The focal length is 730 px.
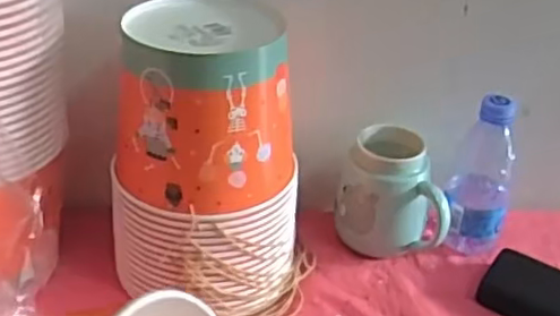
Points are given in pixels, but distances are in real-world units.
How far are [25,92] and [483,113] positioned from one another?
409 millimetres

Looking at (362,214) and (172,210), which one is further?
(362,214)

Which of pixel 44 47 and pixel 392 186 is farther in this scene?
pixel 392 186

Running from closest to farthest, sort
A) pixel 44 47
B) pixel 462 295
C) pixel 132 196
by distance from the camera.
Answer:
1. pixel 44 47
2. pixel 132 196
3. pixel 462 295

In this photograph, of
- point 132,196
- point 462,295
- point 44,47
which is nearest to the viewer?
point 44,47

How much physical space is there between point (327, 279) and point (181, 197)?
189 mm

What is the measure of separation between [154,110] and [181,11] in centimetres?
9.8

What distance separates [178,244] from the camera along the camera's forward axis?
23.36 inches

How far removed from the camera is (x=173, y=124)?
1.812ft

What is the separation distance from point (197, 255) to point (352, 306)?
0.162 meters

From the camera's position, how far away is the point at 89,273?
748 millimetres

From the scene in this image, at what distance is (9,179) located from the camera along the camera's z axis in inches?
21.59

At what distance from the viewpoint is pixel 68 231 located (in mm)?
744

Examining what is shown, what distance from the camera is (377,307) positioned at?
0.659m

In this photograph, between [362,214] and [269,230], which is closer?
[269,230]

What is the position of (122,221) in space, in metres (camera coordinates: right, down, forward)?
(-0.138, 0.056, 0.640)

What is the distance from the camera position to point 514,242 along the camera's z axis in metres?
0.754

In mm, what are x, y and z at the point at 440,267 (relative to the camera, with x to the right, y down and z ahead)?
(160, 109, 719)

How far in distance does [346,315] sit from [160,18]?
0.308 m

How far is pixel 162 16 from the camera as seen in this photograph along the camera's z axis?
1.919ft

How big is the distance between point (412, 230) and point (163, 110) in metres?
0.291

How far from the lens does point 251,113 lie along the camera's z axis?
1.904ft

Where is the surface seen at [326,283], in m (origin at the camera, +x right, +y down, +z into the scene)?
(0.044, 0.119, 0.685)
